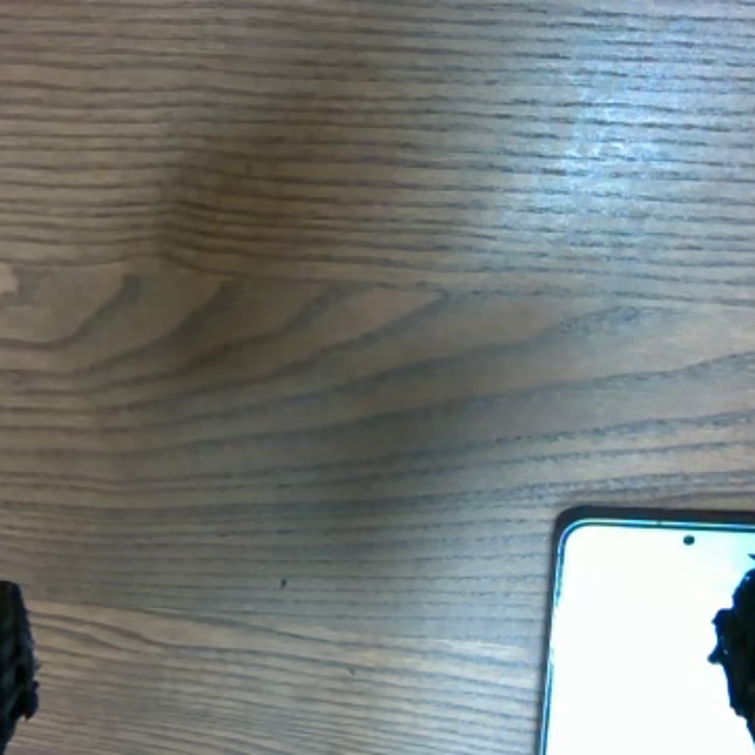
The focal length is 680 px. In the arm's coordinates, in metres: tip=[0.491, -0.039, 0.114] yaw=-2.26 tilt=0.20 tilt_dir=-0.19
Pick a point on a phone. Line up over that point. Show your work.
Phone: at (649, 565)
Going straight down, the gripper lands at: (396, 384)
Error right in the image ≈ 0.079 m
Error up in the image ≈ -0.055 m
Image right, in the arm's axes = (cos(yaw), sin(yaw)) = (cos(-2.26), sin(-2.26)) = (-0.636, -0.772)
Image up, in the arm's axes = (-sin(yaw), cos(yaw)) = (0.772, -0.636)
Move = error right × image right + error up × image up = 0.079 × (-0.636, -0.772) + (-0.055) × (0.772, -0.636) = (-0.093, -0.026) m
Goal = tip + move = (0.491, -0.039) + (-0.093, -0.026) = (0.398, -0.065) m
Length of the move = √((-0.093)² + (-0.026)²) = 0.097 m
Lined up to begin with (within 0.02 m)? 0.097 ≥ 0.02, so no
